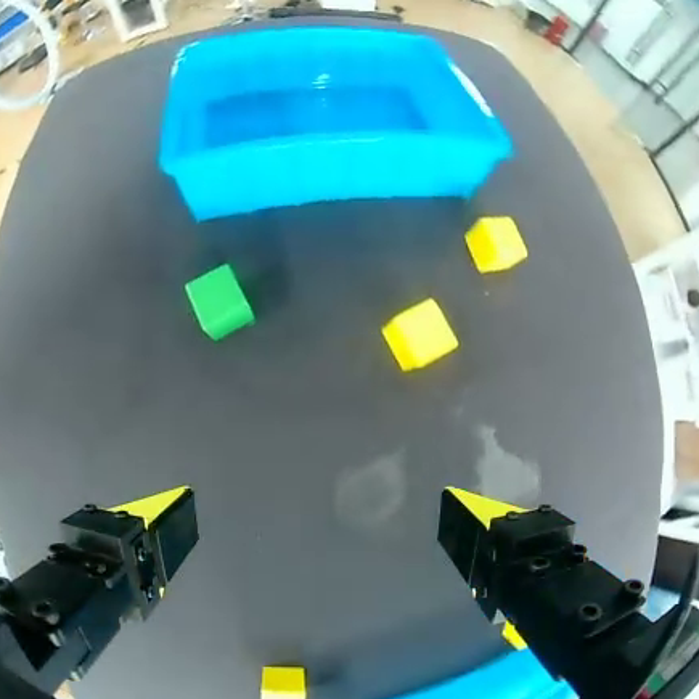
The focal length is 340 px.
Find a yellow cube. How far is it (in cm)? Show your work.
Pixel: (418, 336)
Edge pixels: (405, 310), (433, 361)
Size in pixels = sqrt((433 - 405)^2 + (361 - 310)^2) = 58 px
Physical size: about 3.3 cm
Depth = focal length * physical size / size in pixels = 340 * 3.3 / 58 = 19.3 cm
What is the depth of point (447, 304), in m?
0.22
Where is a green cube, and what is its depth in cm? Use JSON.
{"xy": [220, 309], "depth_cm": 18.3}
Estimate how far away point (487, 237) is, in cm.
20.6
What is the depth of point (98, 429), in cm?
19.2
